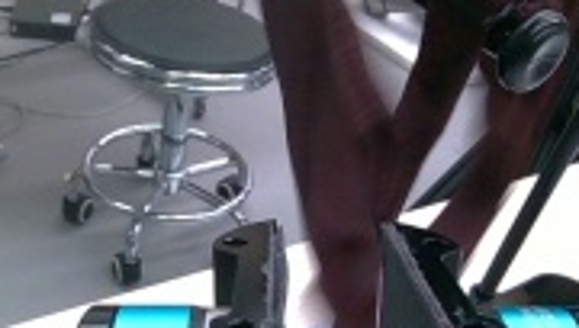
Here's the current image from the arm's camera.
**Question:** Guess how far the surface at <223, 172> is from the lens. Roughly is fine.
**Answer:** It's 1.6 m away.

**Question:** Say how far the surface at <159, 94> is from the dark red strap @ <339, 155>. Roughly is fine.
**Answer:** They're about 1.8 m apart.

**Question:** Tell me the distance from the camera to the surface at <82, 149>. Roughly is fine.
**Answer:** 1.6 m or so.

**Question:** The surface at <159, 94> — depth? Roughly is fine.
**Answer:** 1.9 m, roughly.

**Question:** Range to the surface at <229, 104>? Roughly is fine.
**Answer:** It's 1.9 m away.

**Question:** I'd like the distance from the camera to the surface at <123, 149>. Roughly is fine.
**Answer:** Around 1.6 m.

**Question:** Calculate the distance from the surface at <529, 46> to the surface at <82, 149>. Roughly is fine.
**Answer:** Close to 1.6 m.

